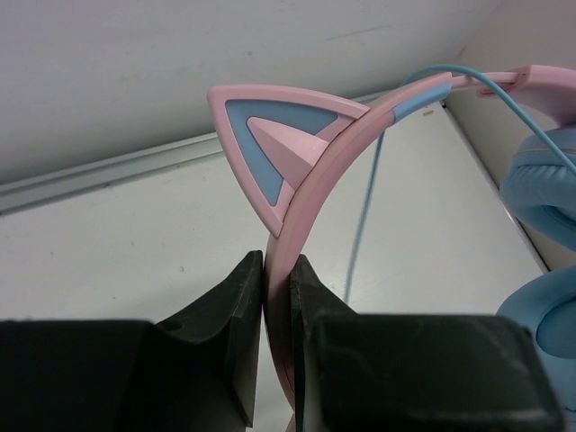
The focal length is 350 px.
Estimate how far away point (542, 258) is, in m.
0.757
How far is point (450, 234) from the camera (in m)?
0.656
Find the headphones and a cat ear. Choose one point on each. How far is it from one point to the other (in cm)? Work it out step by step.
Headphones: at (291, 139), depth: about 11.6 cm
Cat ear: at (274, 130), depth: about 11.5 cm
Difference in the image plane: about 0.6 cm
Depth difference = 11.6 - 11.5 = 0.1 cm
Straight-line distance = sqrt(difference in the image plane^2 + depth difference^2) = sqrt(0.6^2 + 0.1^2) = 0.6 cm
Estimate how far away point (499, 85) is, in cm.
13.5
